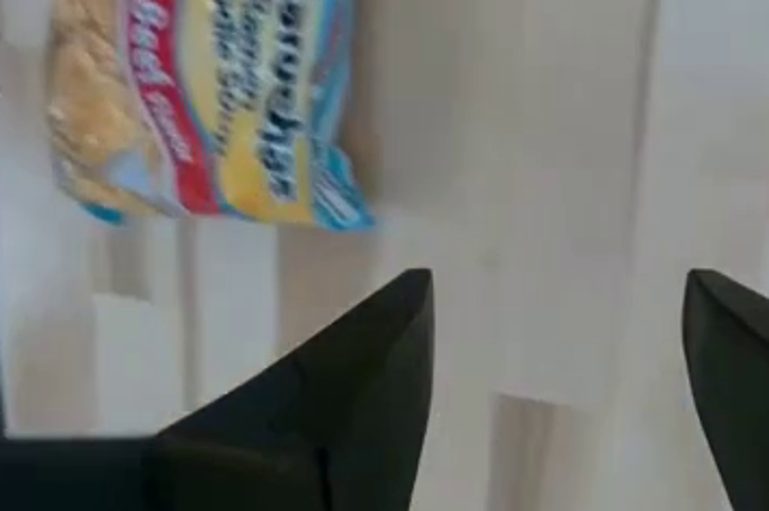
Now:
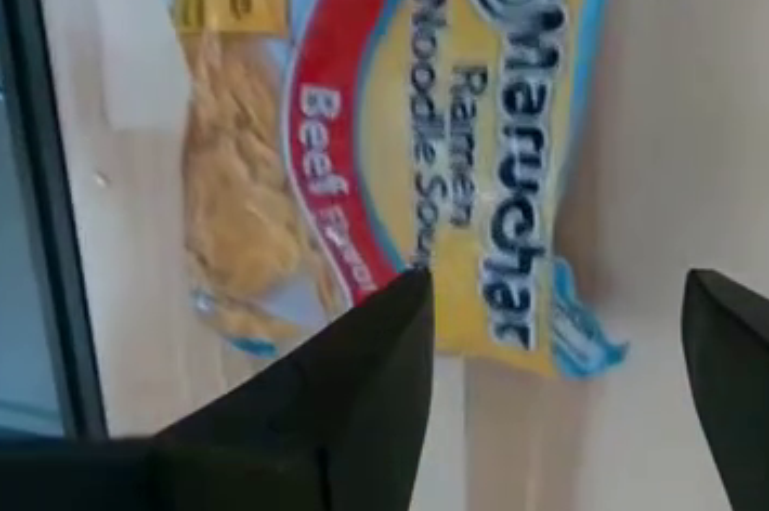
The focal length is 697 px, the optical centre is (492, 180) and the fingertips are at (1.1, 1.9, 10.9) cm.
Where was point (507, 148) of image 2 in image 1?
[278, 49]
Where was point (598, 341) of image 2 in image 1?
[361, 211]
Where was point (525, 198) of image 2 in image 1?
[288, 85]
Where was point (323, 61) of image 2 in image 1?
out of view
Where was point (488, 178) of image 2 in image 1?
[265, 72]
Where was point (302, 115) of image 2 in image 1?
[136, 23]
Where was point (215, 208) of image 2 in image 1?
[69, 92]
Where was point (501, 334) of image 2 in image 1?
[272, 188]
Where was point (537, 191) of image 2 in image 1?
[295, 79]
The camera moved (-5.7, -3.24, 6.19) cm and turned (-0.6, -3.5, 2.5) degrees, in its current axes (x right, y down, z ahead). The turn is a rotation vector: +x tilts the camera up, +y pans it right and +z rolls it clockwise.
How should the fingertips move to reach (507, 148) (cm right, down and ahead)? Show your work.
Match in image 1: (278, 49)
Lens distortion: small
Without the rotation = (278, 49) rotated by (0.6, 3.5, -2.5) degrees = (318, 52)
Shift in x = 318 − 507 = -189 px
Pixels from centre = 318 − 492 = -174 px
Depth = (focal length × move right − pixels from centre × move ahead) ÷ shift = (697 × (-5.7) − (-174) × 6.19) ÷ (-189) = (-3972.9 − (-1077.06)) ÷ (-189) = -2895.84 ÷ (-189) = 15.3 cm
Right of the camera = (x − centre x) × depth ÷ focal length = (507 − 492) × 15.3 ÷ 697 = 0.3 cm
Down from the camera = (y − centre y) × depth ÷ focal length = (148 − 180) × 15.3 ÷ 697 = -0.7 cm
Offset = (right, down, depth) − fingertips = (0.3, -0.7, 15.3) − (1.1, 1.9, 10.9) = (-0.8, -2.6, 4.4) cm
Between the fingers? no
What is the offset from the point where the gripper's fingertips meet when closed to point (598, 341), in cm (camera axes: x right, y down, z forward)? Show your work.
Match in image 1: (361, 211)
Lens distortion: small
Without the rotation = (361, 211) rotated by (0.6, 3.5, -2.5) degrees = (406, 208)
Shift in x = 406 − 598 = -192 px
Pixels from centre = 406 − 492 = -86 px
Depth = (focal length × move right − pixels from centre × move ahead) ÷ shift = (697 × (-5.7) − (-86) × 6.19) ÷ (-192) = (-3972.9 − (-532.34)) ÷ (-192) = -3440.56 ÷ (-192) = 17.9 cm
Right of the camera = (x − centre x) × depth ÷ focal length = (598 − 492) × 17.9 ÷ 697 = 2.7 cm
Down from the camera = (y − centre y) × depth ÷ focal length = (341 − 180) × 17.9 ÷ 697 = 4.1 cm
Offset = (right, down, depth) − fingertips = (2.7, 4.1, 17.9) − (1.1, 1.9, 10.9) = (1.6, 2.2, 7.0) cm
Between the fingers? no
